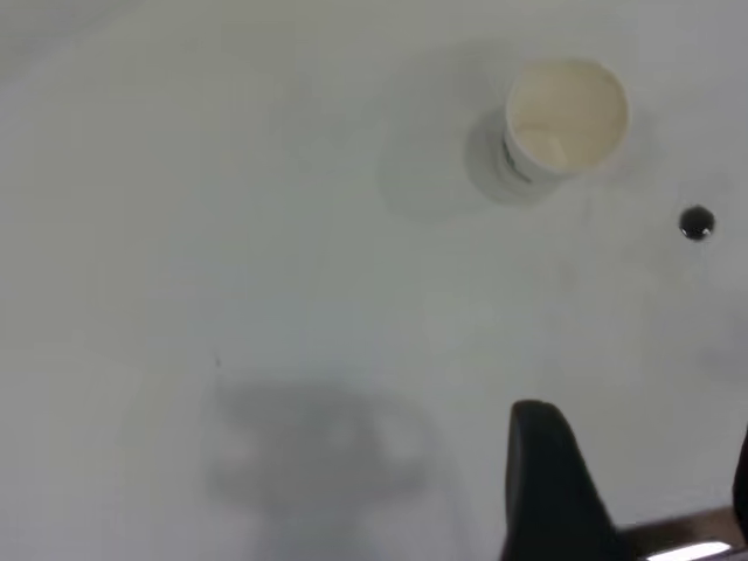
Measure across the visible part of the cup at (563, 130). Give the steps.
Real size ~ 8.8 cm
Opposite edges: (563, 59), (563, 180)
Apparent size = 180 - 59 = 121 px
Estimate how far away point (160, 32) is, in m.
0.642
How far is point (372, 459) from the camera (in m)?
0.592
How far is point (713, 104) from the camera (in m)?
0.638
